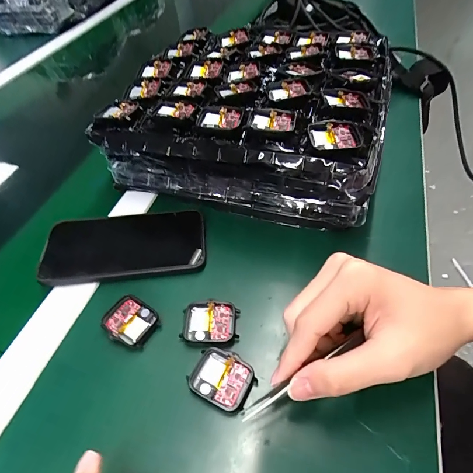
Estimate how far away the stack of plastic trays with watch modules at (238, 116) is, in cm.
39.9
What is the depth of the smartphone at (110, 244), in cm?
33.6
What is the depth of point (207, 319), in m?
0.276
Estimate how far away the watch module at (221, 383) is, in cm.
25.2
